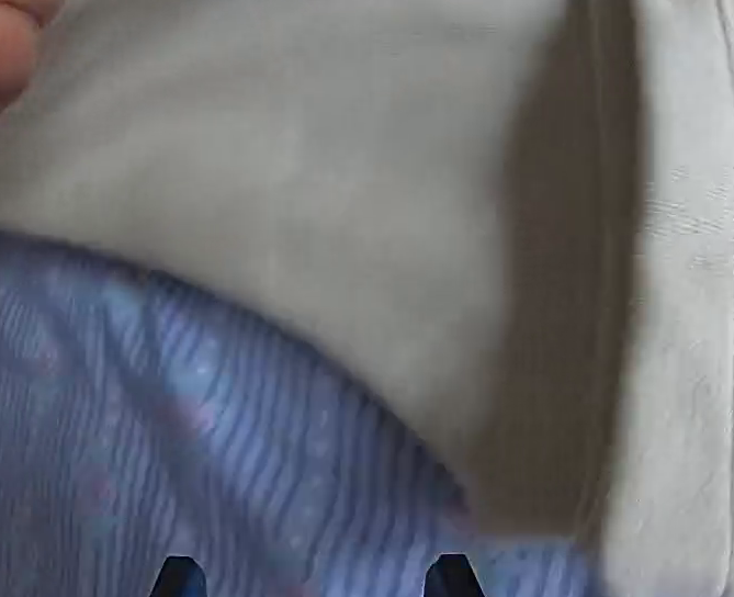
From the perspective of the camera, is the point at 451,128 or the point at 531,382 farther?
the point at 451,128

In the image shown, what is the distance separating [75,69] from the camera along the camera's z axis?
0.250 meters

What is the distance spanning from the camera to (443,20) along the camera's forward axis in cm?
18.8

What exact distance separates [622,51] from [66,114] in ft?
0.676

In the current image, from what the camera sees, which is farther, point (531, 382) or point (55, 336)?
point (55, 336)

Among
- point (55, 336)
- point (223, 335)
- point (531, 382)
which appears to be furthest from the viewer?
point (55, 336)

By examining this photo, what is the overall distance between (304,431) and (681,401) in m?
0.106

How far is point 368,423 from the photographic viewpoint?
17.7 centimetres

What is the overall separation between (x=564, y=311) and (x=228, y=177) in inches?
4.38

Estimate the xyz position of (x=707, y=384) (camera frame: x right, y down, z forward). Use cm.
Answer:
(6.6, 1.5, 11.9)

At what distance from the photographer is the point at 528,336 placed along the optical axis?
152 mm

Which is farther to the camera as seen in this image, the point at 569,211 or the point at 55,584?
the point at 55,584

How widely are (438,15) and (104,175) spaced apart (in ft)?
0.425

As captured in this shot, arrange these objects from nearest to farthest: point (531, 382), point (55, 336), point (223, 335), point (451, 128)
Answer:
point (531, 382) → point (451, 128) → point (223, 335) → point (55, 336)

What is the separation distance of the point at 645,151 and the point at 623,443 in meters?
0.061

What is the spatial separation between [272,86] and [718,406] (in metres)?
0.156

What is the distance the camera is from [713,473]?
114mm

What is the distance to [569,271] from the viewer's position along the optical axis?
0.152 m

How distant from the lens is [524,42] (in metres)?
0.174

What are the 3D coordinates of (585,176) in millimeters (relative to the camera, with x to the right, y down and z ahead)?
(53, -31, 157)

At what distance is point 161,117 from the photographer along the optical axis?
0.222m

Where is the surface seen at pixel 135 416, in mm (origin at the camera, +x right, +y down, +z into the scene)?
(-82, 41, 226)

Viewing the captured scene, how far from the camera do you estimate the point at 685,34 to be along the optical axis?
13.6 cm
